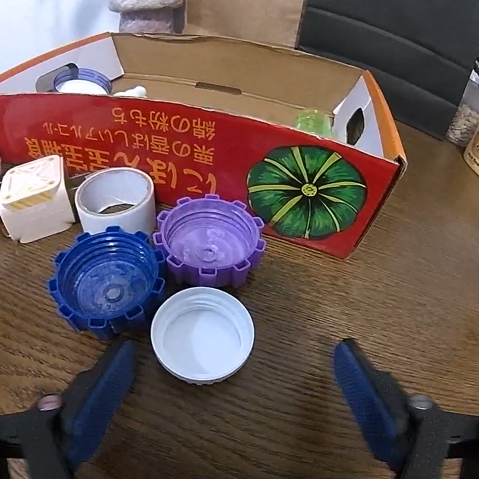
[request] Suppose someone at the camera is told the blue lid near (106, 285) is rightward of the white lid near (202, 329). Were they told the truth?
a. no
b. yes
[reply] a.
[request] Before grasping, the arm should get the blue lid near (106, 285) into the image centre. Should the camera yaw right or left?
a. left
b. right
[reply] a.
